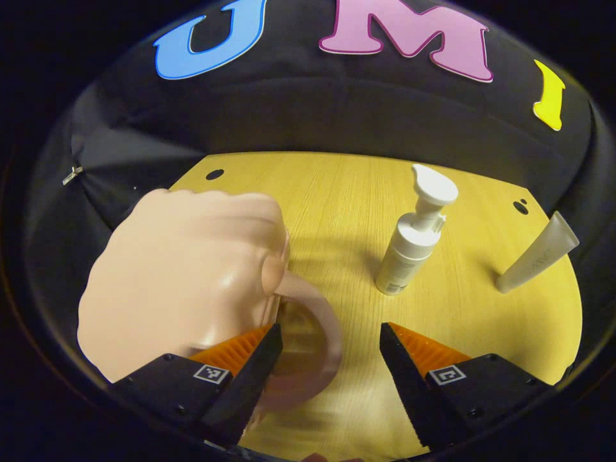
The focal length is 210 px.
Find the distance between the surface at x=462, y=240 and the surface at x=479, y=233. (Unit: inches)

roughly 2.2 in

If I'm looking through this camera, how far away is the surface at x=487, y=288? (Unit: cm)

roughly 21.9 cm

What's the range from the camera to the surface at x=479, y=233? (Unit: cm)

roughly 28.6 cm

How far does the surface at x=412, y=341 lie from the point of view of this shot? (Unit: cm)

roughly 9.9 cm

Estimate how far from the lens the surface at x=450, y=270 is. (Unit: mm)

roughly 252 mm

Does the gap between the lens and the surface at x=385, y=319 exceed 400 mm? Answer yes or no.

no

